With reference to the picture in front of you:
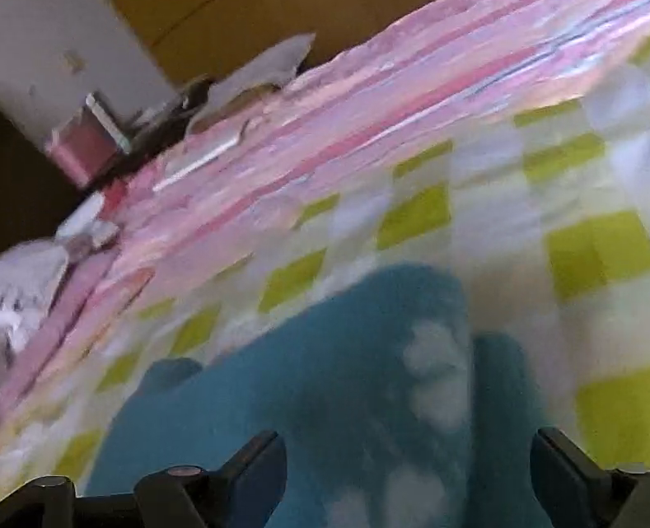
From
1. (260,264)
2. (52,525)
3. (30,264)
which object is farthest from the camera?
(30,264)

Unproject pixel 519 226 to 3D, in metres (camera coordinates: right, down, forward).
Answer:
(0.113, -0.022, 0.348)

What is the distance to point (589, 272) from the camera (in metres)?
0.28

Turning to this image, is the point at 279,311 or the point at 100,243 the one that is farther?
the point at 100,243

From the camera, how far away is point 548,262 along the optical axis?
0.31 meters

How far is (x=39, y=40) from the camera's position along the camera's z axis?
1.87 metres

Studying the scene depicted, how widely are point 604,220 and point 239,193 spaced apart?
59.4 centimetres

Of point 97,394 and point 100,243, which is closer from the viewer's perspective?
point 97,394

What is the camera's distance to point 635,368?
22.5cm

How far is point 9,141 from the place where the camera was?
1.47 m

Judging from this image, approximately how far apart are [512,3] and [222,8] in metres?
1.71

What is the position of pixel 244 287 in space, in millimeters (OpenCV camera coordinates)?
(-72, 20, 543)

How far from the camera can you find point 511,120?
19.25 inches

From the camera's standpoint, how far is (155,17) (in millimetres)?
2284

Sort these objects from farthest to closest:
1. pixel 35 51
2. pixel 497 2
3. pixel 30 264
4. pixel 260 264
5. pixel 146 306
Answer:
pixel 35 51 > pixel 30 264 > pixel 497 2 > pixel 146 306 > pixel 260 264

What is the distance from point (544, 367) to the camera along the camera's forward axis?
25.6 centimetres

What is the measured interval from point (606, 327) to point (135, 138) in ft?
5.34

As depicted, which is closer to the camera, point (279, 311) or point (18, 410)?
point (279, 311)

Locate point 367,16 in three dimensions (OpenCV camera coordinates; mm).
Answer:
(137, -924, 2163)

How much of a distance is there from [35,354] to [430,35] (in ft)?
2.49

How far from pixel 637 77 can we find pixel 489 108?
153 mm

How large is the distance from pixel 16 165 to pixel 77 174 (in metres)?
0.20

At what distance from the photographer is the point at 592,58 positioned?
0.50m
